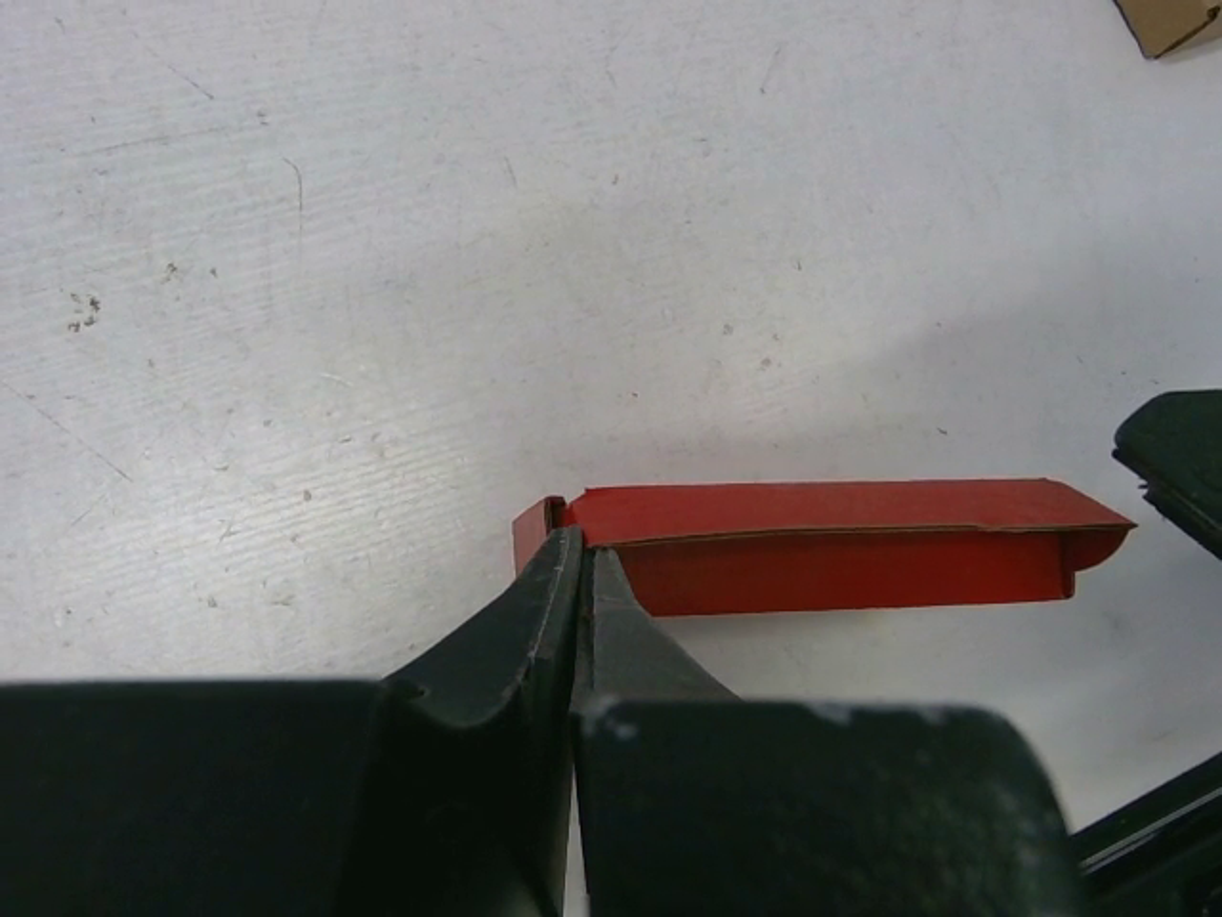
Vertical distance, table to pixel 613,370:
0 cm
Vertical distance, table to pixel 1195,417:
12 cm
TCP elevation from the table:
8 cm
